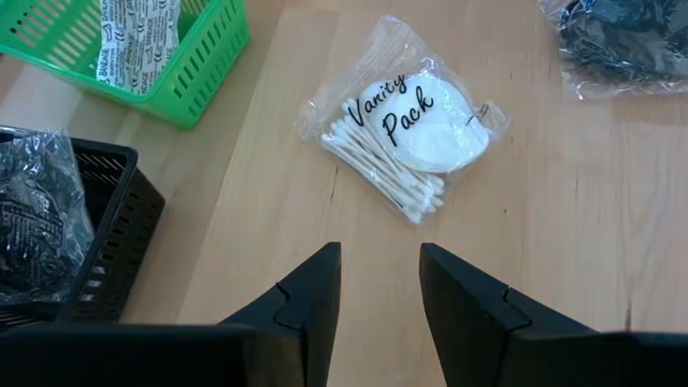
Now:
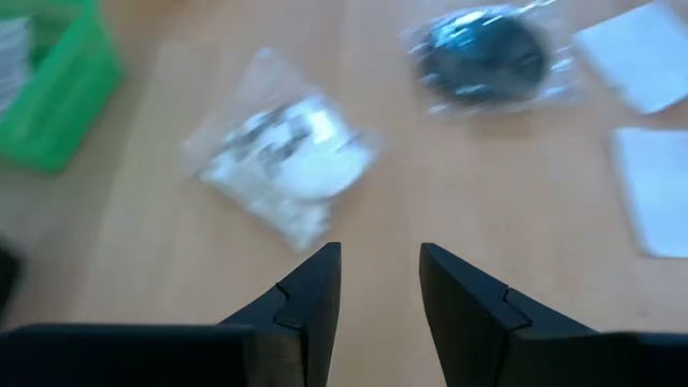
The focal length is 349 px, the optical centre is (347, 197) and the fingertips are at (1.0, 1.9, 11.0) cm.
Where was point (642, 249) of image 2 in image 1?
out of view
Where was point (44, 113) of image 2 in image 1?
[188, 74]
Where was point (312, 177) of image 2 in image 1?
[431, 151]
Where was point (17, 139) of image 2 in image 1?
[164, 98]
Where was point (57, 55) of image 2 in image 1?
[201, 22]
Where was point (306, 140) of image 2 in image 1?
[428, 111]
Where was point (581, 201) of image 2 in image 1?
out of view
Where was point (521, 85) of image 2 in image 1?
[681, 62]
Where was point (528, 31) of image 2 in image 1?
out of view
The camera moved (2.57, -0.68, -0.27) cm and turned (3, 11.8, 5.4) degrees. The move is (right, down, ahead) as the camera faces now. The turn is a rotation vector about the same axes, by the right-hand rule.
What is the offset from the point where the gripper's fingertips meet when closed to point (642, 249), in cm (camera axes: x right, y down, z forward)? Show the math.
In image 1: out of view, so can't triangulate
Depth ≈ 21.3 cm
Right of the camera ≈ 18.3 cm
Down from the camera ≈ 3.3 cm
From the fingertips = (right, down, depth) - fingertips = (18.3, 3.3, 21.3) - (1.0, 1.9, 11.0) = (17.3, 1.4, 10.3) cm
Between the fingers? no
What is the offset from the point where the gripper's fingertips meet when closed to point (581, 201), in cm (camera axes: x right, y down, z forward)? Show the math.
In image 1: out of view, so can't triangulate
Depth ≈ 22.5 cm
Right of the camera ≈ 15.3 cm
Down from the camera ≈ 0.3 cm
From the fingertips = (right, down, depth) - fingertips = (15.3, 0.3, 22.5) - (1.0, 1.9, 11.0) = (14.3, -1.6, 11.5) cm
Between the fingers? no
